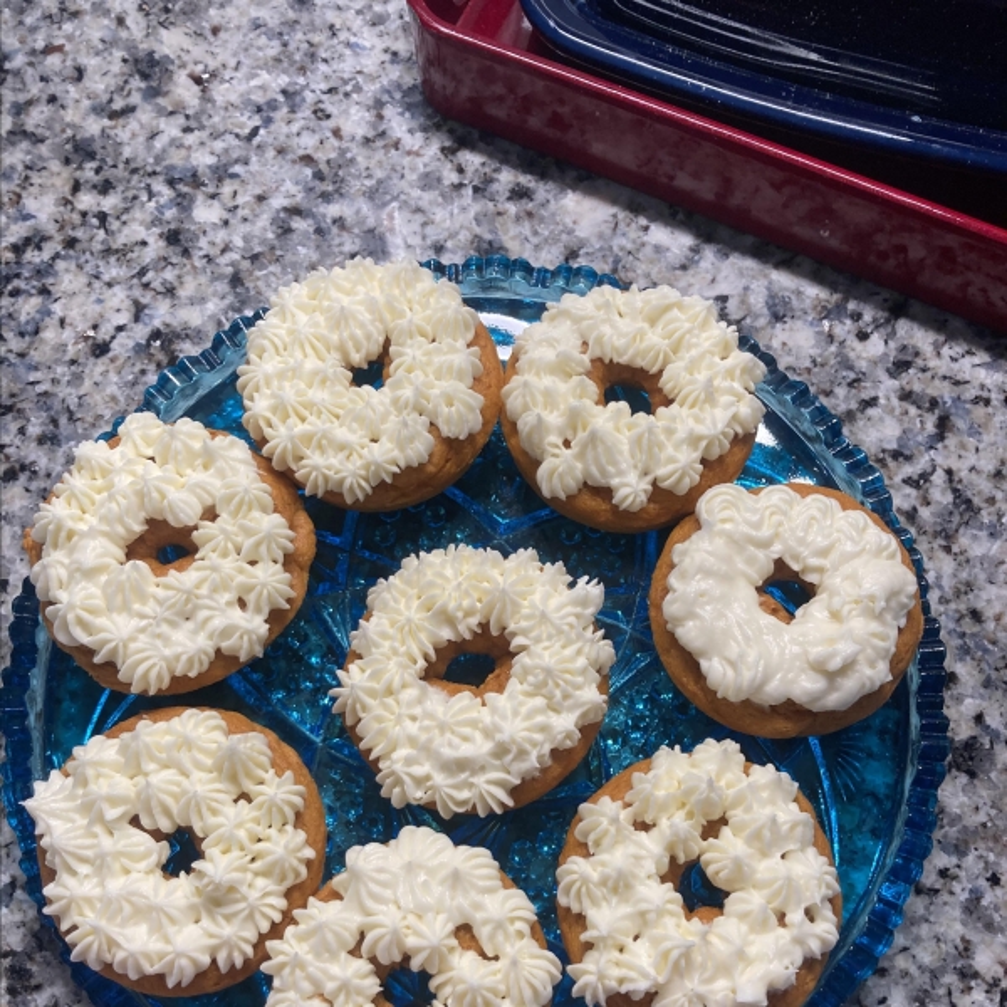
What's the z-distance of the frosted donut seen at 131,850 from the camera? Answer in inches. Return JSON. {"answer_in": 18}
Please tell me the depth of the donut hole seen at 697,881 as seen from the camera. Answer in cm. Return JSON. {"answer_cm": 49}
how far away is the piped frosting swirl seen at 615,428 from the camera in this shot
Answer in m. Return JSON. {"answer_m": 0.51}
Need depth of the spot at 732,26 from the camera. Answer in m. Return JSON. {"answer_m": 0.59}
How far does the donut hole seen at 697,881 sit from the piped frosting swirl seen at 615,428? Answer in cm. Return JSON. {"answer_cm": 14}
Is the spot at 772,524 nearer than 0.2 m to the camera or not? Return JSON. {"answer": false}
